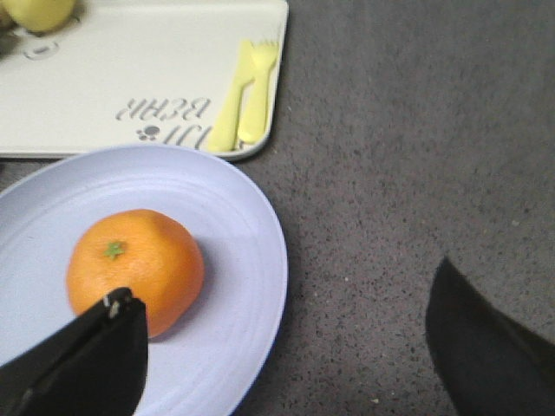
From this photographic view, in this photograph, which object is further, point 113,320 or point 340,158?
point 340,158

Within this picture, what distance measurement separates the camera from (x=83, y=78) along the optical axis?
0.428 meters

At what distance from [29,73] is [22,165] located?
134mm

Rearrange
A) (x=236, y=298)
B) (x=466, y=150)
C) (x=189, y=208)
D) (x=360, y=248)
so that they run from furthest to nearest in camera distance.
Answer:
(x=466, y=150), (x=189, y=208), (x=360, y=248), (x=236, y=298)

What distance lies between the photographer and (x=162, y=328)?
235mm

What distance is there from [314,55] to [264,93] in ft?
0.263

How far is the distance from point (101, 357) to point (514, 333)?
84 mm

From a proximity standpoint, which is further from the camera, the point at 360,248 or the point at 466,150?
the point at 466,150

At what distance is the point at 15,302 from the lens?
0.281 m

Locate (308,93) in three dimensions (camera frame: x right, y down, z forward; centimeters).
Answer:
(3.1, -9.6, 39.1)

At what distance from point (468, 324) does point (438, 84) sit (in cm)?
33.6

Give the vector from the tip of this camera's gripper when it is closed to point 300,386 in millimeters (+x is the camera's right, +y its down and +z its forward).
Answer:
(11, 73, 121)

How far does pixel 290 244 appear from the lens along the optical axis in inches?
11.54

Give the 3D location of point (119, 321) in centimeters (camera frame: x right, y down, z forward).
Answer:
(-3.6, 2.9, 10.0)

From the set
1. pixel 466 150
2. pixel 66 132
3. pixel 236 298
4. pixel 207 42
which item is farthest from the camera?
pixel 207 42

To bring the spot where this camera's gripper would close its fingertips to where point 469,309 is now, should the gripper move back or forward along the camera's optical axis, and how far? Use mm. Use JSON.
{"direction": "back", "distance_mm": 23}

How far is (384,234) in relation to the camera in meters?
0.292

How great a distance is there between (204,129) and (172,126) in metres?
0.029

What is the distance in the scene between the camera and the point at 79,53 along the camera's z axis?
457 mm

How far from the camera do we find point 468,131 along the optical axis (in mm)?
346

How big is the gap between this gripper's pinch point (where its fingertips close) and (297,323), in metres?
0.150

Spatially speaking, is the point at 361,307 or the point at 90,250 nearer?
the point at 90,250

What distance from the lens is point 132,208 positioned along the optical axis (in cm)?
31.6

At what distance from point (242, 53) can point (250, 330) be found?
0.289 m

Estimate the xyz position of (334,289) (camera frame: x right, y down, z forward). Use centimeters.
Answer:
(3.8, 5.8, 27.0)

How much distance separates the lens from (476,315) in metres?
0.091

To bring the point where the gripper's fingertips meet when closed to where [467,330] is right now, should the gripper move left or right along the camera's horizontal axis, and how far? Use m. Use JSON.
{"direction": "right", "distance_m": 0.039}
